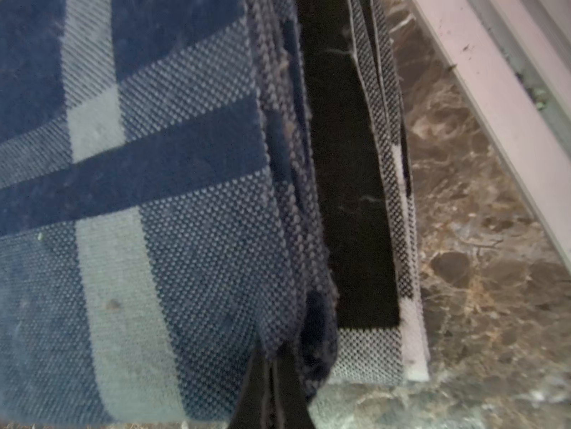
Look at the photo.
**What is the depth value of pixel column 42, row 112? (Unit: cm) Round it.**
10 cm

**Where along the depth axis is pixel column 202, row 18, counting from the camera? (Unit: cm) Round it.**
8 cm

**Depth of pixel column 143, row 91 from the viewer? (Unit: cm) Round it.**
8 cm

**Please give distance of pixel column 132, row 259 from pixel column 56, row 363. (Unit: cm) Round it.**
6 cm

**How far off is pixel column 132, row 259 from whoever took this picture? (Unit: cm) Round it.**
8 cm

**How far away from the viewer does pixel column 272, row 331 sit? (Unit: cm) Round it.**
7 cm

**What's the spatial distance between pixel column 42, row 112 and pixel column 74, row 246? (Unit: cm) Round it.**
6 cm

